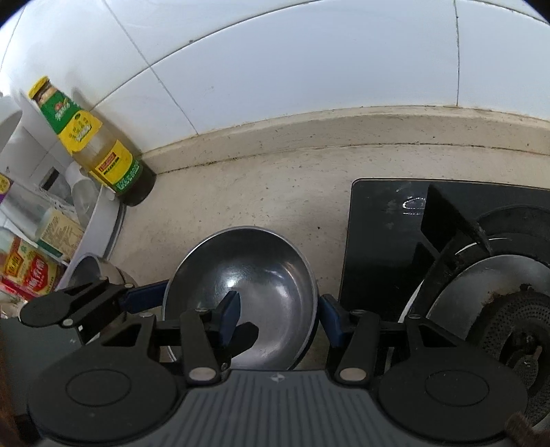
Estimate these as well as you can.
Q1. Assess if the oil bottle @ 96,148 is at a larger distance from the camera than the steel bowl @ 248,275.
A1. Yes

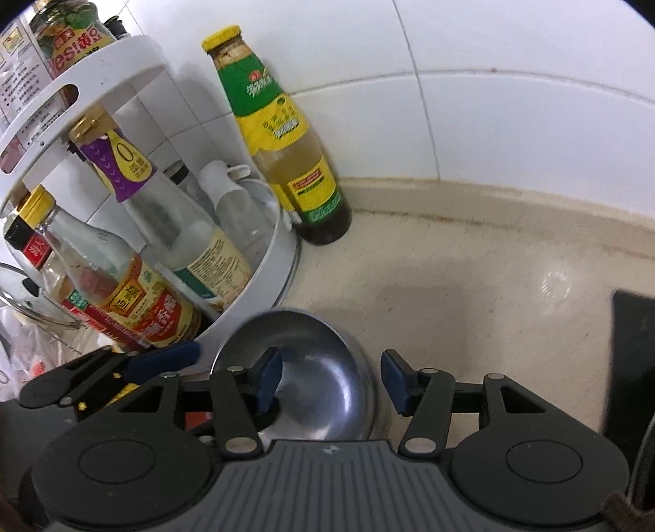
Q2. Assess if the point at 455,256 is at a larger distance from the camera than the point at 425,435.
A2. Yes

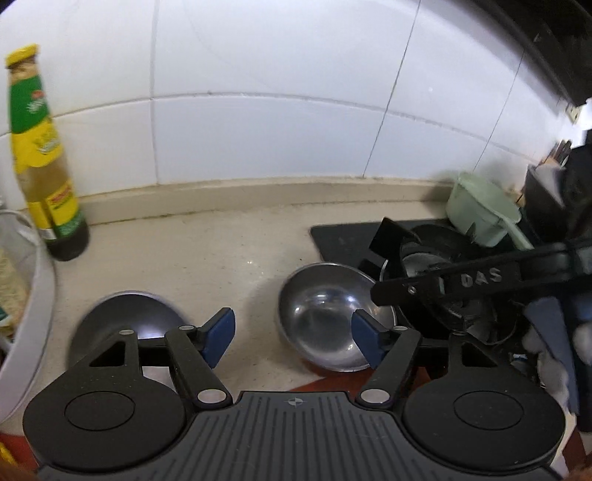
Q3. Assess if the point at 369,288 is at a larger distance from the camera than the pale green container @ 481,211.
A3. No

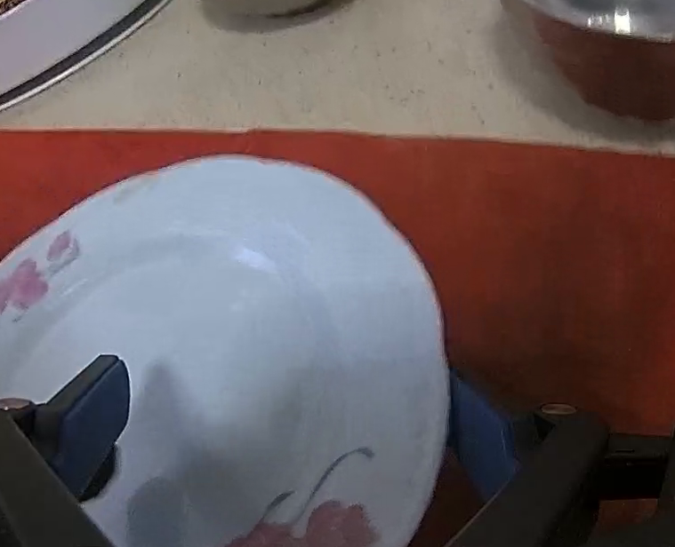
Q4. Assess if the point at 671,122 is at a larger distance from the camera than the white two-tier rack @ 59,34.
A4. No

